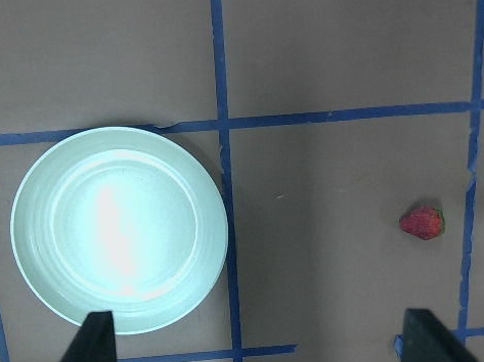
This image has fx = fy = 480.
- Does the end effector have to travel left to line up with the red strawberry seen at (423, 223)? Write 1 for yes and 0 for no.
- 0
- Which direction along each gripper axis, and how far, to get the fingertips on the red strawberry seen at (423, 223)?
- right: 16.9 cm, then down: 3.6 cm, then forward: 29.1 cm
